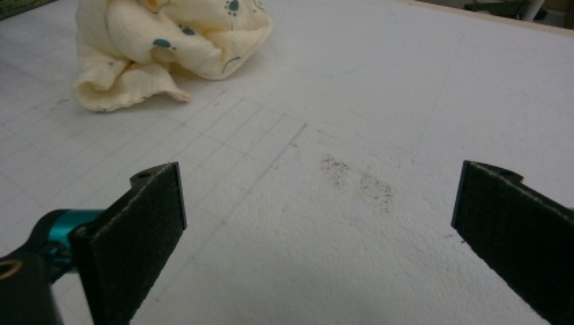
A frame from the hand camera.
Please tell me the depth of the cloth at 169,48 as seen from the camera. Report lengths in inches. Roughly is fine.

8 inches

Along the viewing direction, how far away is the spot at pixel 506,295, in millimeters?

135 millimeters

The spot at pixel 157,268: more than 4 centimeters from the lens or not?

Yes

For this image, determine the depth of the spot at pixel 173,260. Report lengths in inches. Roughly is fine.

6 inches

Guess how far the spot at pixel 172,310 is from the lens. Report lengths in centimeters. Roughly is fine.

13 centimeters

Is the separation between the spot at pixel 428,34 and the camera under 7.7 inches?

No

